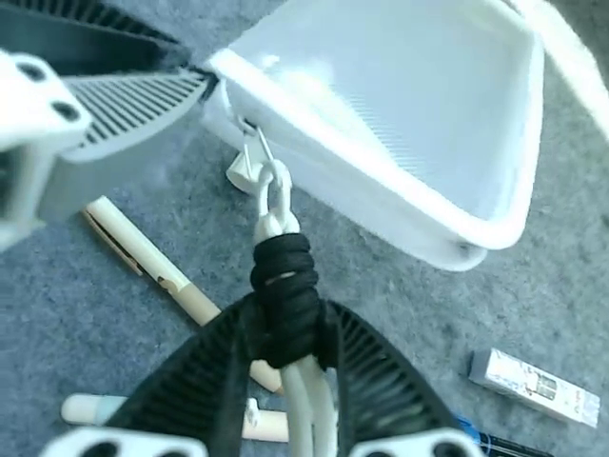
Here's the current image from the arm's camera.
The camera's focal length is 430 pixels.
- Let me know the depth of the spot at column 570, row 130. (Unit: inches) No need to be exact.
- 11 inches
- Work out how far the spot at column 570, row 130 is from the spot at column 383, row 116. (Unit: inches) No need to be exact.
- 5 inches
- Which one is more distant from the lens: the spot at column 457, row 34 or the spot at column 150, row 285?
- the spot at column 457, row 34
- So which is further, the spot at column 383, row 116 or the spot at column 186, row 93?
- the spot at column 383, row 116
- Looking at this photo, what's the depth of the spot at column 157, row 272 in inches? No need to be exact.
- 8 inches
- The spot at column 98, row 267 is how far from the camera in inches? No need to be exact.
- 8 inches
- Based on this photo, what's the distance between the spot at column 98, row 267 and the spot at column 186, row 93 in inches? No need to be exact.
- 4 inches
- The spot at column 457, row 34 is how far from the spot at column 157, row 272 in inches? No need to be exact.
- 9 inches
